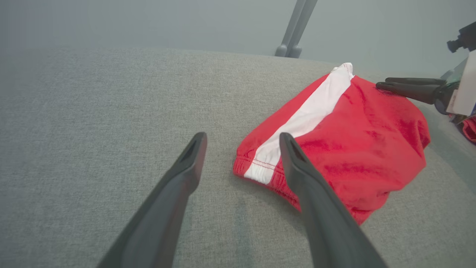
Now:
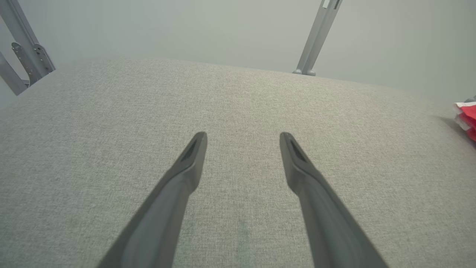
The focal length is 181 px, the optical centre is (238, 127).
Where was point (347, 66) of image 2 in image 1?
[335, 40]
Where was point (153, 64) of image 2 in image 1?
[106, 58]
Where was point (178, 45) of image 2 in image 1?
[141, 20]
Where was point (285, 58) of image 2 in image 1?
[268, 33]
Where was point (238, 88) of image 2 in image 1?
[217, 88]
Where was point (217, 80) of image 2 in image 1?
[191, 78]
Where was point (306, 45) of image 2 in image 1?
[292, 17]
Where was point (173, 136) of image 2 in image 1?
[137, 172]
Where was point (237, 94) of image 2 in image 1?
[216, 98]
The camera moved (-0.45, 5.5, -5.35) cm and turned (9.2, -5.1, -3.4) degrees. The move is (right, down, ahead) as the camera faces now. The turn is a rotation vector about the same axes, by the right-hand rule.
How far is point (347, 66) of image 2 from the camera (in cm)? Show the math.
Match in image 1: (335, 40)
Lens distortion: small
Without the rotation = (335, 40) rotated by (-9.2, 5.1, 3.4) degrees = (354, 76)
Parallax in y = 76 - 66 = 10 px
Pixels from centre = 76 - 127 = -51 px
Depth = (focal length × move down - pixels from centre × move ahead) / parallax = (181 × 5.5 - (-51) × (-5.35)) / 10 = (995.5 - 272.85) / 10 = 722.65 / 10 = 72.3 cm
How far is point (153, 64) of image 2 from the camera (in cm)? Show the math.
Match in image 1: (106, 58)
Lens distortion: small
Without the rotation = (106, 58) rotated by (-9.2, 5.1, 3.4) degrees = (138, 86)
Parallax in y = 86 - 64 = 22 px
Pixels from centre = 86 - 127 = -41 px
Depth = (focal length × move down - pixels from centre × move ahead) / parallax = (181 × 5.5 - (-41) × (-5.35)) / 22 = (995.5 - 219.35) / 22 = 776.15 / 22 = 35.3 cm
